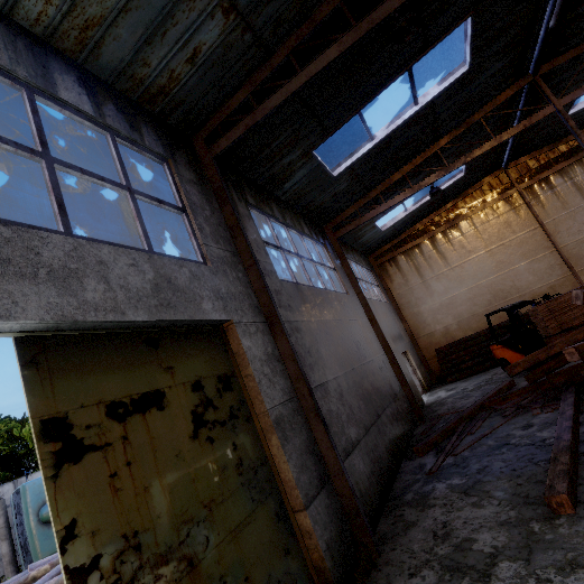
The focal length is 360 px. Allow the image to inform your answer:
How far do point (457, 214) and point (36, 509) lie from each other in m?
23.3

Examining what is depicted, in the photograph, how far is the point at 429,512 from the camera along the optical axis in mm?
5962

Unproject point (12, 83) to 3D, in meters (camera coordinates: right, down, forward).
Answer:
(-3.08, -2.29, 3.78)

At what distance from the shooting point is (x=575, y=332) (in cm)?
881

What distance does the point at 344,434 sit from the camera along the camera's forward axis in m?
6.80

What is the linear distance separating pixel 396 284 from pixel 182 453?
62.4ft

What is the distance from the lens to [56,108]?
4243 mm

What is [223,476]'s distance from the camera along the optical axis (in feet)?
13.0

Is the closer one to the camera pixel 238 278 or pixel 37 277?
pixel 37 277

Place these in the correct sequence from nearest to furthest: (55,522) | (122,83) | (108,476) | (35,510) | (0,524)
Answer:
1. (55,522)
2. (108,476)
3. (122,83)
4. (35,510)
5. (0,524)

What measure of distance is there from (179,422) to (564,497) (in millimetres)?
4785

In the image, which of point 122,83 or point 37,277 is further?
point 122,83

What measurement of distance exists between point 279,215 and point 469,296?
45.5 ft

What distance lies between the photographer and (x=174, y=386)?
3.95m

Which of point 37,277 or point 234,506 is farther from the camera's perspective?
point 234,506

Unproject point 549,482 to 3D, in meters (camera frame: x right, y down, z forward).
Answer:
(3.45, 2.57, 5.04)

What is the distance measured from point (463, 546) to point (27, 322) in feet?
18.6

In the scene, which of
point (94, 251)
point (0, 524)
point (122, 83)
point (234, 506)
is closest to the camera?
point (94, 251)

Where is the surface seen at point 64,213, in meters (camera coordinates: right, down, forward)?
(-2.34, -0.80, 3.54)

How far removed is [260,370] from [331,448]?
1705mm

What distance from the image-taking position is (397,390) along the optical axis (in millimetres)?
12088

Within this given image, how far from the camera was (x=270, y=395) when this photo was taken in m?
5.20

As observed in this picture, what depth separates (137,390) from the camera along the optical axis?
3.50 meters
